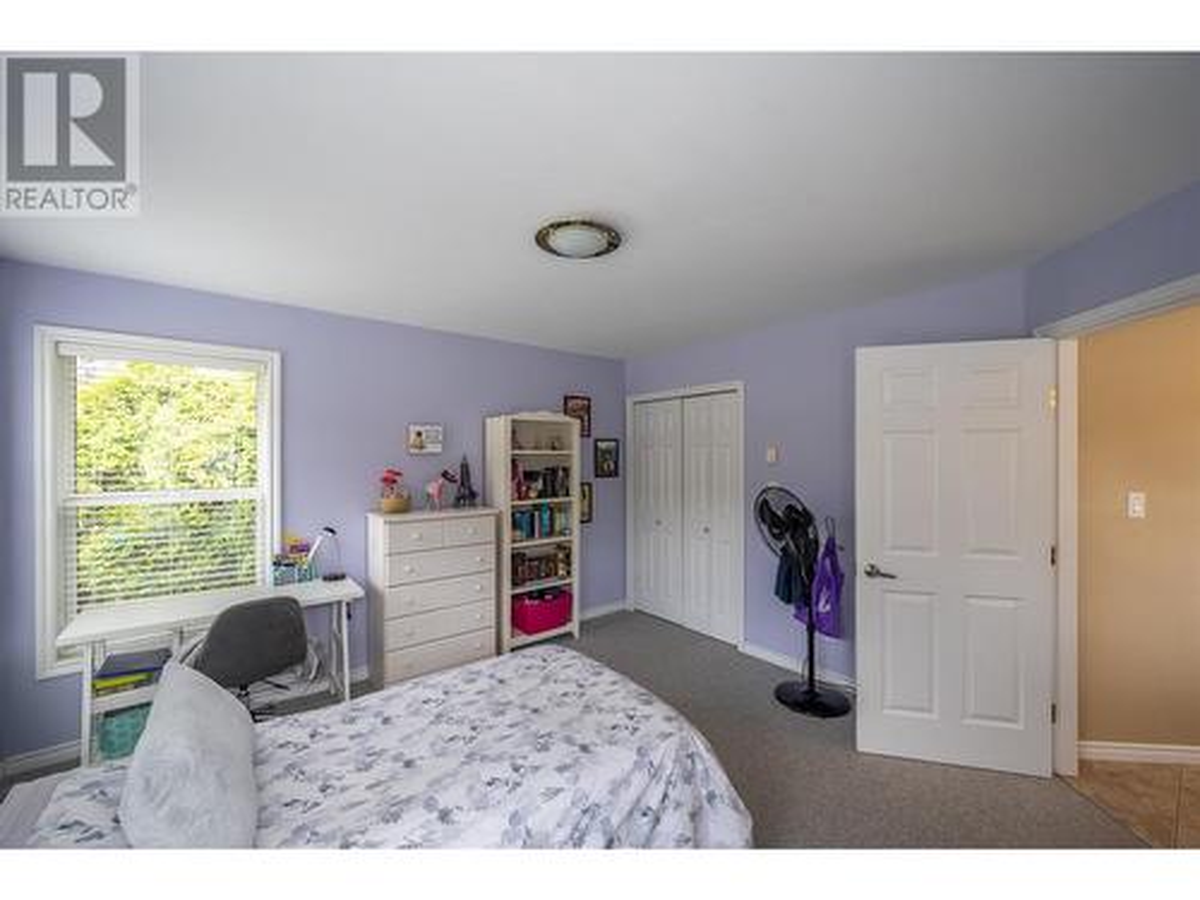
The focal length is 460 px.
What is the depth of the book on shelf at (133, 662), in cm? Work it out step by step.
Endpoints: (98, 668), (168, 660)
Physical size ≈ 33.3 cm
Apparent size = sqrt((168 - 98)^2 + (668 - 660)^2) = 70 px
Depth = focal length * physical size / apparent size = 460 * 33.3 / 70 = 218.8 cm
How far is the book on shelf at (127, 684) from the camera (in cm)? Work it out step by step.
Endpoints: (92, 687), (155, 679)
Physical size ≈ 28.4 cm
Apparent size = sqrt((155 - 92)^2 + (687 - 679)^2) = 64 px
Depth = focal length * physical size / apparent size = 460 * 28.4 / 64 = 204.1 cm
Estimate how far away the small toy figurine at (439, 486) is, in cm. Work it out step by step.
Endpoints: (442, 469), (442, 506)
Physical size ≈ 27.0 cm
Apparent size = 506 - 469 = 37 px
Depth = focal length * physical size / apparent size = 460 * 27.0 / 37 = 335.7 cm
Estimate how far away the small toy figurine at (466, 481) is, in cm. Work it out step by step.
Endpoints: (466, 456), (459, 506)
Physical size ≈ 37.4 cm
Apparent size = sqrt((466 - 459)^2 + (506 - 456)^2) = 50 px
Depth = focal length * physical size / apparent size = 460 * 37.4 / 50 = 344.1 cm
